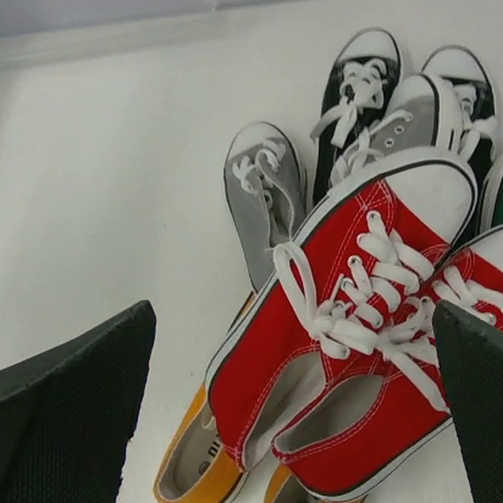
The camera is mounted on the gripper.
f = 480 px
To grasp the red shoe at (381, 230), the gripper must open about 3 inches.
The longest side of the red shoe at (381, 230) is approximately 9 inches.
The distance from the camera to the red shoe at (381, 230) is 12 inches.
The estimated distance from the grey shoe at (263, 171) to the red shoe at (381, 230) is 5 inches.
